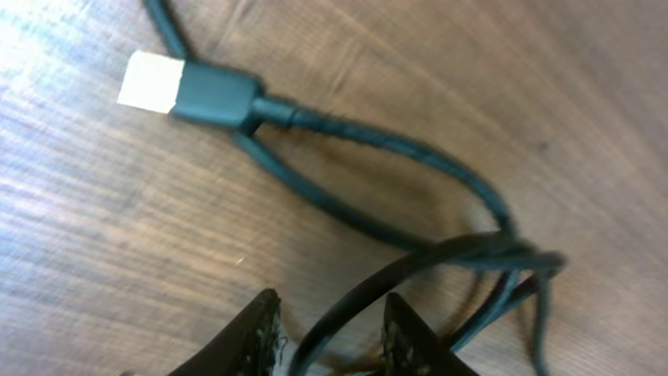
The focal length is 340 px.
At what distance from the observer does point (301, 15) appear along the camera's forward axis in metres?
0.11

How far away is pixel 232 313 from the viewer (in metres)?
0.12

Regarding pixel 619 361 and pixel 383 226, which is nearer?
pixel 383 226

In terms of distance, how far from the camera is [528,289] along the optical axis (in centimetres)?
16.7

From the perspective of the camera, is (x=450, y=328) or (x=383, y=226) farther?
(x=450, y=328)

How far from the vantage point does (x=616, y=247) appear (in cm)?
19.0

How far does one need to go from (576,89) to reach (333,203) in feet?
0.42

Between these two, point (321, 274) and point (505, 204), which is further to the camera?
point (505, 204)

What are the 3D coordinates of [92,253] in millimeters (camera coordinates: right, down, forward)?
(-73, 19, 102)

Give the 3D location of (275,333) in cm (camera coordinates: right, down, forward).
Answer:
(-1.6, 4.0, 9.3)

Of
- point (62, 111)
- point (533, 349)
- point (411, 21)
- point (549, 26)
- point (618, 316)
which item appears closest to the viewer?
point (62, 111)

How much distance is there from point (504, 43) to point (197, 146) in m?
0.12

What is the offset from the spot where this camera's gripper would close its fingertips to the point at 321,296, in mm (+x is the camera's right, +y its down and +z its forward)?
(-4, 8, 37)

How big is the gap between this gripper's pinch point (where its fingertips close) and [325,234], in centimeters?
3.6

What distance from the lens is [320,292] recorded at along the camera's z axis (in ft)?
0.43

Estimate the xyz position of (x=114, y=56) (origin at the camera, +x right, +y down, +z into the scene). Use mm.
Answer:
(-61, -37, 93)

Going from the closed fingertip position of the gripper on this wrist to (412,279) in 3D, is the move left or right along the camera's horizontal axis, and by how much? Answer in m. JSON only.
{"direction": "right", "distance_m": 0.034}

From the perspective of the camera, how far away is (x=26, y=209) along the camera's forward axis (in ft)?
0.31

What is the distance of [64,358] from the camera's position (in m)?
0.10

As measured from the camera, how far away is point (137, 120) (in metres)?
0.10

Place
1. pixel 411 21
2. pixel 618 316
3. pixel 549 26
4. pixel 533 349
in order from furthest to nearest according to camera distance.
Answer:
pixel 618 316, pixel 533 349, pixel 549 26, pixel 411 21

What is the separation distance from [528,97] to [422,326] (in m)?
0.12

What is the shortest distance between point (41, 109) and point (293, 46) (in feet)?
0.24

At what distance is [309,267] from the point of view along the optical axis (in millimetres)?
127

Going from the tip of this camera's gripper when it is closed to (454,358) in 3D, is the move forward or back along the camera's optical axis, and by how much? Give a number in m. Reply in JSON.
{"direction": "back", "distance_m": 0.034}

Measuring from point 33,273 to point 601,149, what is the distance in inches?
9.36

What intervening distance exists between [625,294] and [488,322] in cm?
10.9
